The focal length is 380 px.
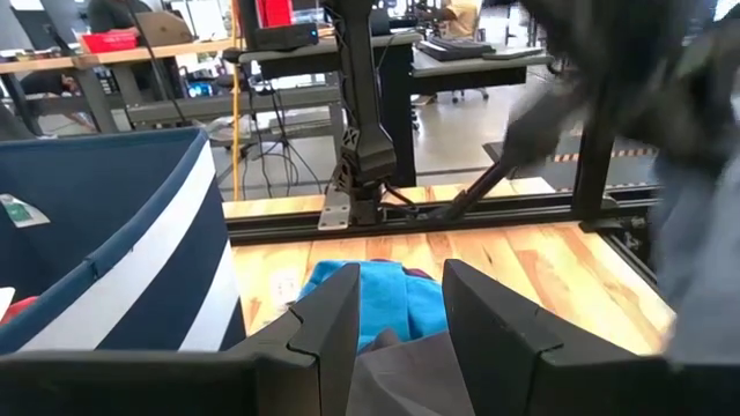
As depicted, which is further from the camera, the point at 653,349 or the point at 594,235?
the point at 594,235

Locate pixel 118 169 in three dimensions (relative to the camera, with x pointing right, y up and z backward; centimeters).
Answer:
(-23.3, 3.9, -34.1)

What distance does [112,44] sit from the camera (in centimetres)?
198.5

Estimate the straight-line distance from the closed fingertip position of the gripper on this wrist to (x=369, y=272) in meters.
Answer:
0.31

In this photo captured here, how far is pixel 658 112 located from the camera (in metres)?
0.21

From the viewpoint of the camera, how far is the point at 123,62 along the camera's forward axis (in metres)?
2.04

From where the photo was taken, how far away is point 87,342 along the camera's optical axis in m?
0.15

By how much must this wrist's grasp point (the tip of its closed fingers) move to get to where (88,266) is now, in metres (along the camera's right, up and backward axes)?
(-0.125, -0.003, -0.040)

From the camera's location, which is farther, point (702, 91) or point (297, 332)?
point (702, 91)

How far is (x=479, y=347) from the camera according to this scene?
8.0 cm

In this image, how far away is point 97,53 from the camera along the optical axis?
1.98 m

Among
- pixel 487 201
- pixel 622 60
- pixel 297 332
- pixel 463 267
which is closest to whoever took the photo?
pixel 297 332

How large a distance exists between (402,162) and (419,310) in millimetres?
717

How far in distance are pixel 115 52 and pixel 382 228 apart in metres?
2.10

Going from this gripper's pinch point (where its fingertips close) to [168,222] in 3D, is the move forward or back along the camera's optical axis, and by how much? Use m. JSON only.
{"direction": "forward", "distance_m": 0.107}

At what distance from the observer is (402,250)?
0.60 m

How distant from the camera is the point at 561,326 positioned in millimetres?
66

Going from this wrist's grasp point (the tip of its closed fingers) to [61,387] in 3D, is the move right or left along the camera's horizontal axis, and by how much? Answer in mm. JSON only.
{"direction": "left", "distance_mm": 39}

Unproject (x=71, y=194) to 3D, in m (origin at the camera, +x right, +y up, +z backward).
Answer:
(-0.291, 0.016, -0.357)

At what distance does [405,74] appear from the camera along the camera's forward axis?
94.3 centimetres

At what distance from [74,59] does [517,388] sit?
269.3 centimetres

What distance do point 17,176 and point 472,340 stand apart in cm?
45.9

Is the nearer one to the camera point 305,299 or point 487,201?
point 305,299

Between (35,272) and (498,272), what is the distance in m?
0.55

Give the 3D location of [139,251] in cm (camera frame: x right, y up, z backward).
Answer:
(-11.6, -2.0, -18.5)

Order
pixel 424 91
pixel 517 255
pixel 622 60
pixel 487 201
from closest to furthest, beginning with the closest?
pixel 622 60
pixel 517 255
pixel 487 201
pixel 424 91

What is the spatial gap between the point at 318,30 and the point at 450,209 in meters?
0.65
